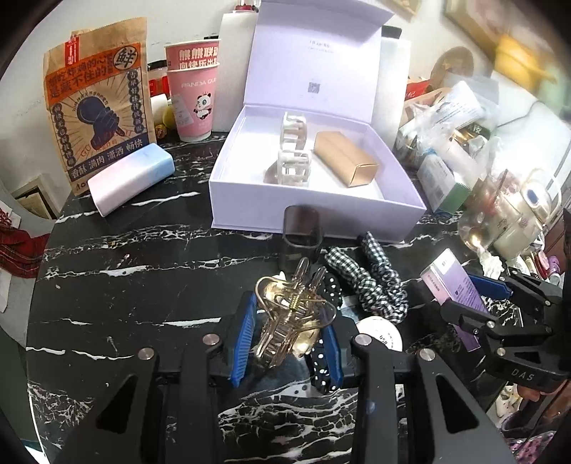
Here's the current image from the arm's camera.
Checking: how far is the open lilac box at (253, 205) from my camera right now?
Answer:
19.7 cm.
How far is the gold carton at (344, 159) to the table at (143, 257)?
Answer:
27.3 cm.
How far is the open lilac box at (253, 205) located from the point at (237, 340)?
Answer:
13.9 cm.
